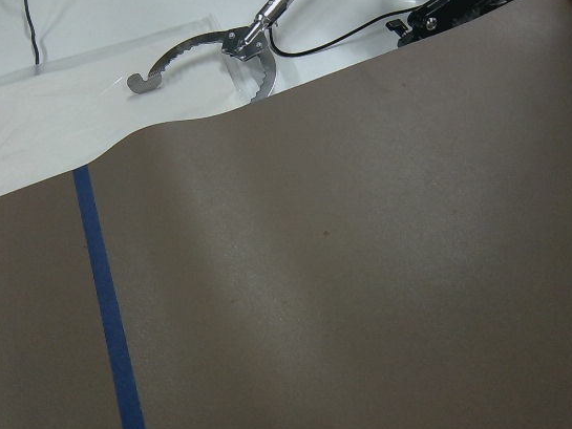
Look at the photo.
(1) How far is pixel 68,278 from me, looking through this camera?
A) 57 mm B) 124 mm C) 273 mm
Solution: C)
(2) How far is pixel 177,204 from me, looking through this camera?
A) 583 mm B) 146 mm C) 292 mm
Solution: C)
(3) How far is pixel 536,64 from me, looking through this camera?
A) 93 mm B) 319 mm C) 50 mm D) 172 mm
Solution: B)
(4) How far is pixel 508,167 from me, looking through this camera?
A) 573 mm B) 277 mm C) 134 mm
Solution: B)
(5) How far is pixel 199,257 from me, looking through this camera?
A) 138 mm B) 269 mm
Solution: B)
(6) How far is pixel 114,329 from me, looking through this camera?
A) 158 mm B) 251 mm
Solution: B)
